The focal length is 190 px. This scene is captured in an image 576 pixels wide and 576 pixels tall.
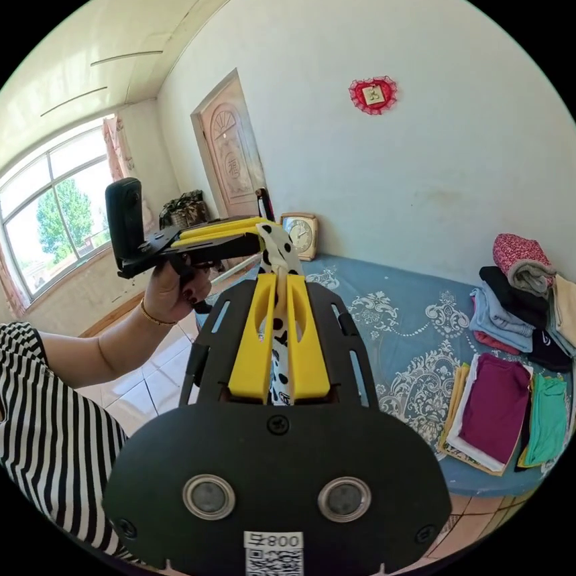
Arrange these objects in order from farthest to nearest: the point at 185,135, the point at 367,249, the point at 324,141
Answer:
the point at 185,135, the point at 367,249, the point at 324,141

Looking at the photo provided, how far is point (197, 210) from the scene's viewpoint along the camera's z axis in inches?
90.23

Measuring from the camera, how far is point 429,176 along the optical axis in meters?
0.750

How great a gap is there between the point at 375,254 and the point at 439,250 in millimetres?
449

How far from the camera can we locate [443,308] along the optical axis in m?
0.804

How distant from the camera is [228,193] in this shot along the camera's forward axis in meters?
2.139

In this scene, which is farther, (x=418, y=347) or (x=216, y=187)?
(x=216, y=187)

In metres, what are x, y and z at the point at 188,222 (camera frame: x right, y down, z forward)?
(-1.353, -0.884, 2.226)

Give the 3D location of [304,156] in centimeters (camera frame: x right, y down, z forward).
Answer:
(13.3, -95.9, 117.2)

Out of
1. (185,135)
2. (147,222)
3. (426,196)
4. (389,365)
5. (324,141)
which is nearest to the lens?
(389,365)

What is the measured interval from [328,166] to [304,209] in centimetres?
41.9

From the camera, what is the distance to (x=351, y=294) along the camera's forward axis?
1.087 meters

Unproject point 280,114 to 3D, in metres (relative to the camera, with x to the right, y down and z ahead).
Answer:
(-0.039, -1.306, 1.053)

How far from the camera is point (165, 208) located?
2.148 metres

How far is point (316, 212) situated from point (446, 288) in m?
1.068

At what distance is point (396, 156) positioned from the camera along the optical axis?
80.8 cm

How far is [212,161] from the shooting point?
6.509 feet

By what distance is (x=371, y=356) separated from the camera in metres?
0.722

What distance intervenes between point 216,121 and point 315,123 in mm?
1417

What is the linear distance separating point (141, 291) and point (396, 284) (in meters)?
3.659

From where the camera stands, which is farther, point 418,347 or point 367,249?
point 367,249

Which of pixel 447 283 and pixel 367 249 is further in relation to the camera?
pixel 367 249

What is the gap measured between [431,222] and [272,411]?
1.264m
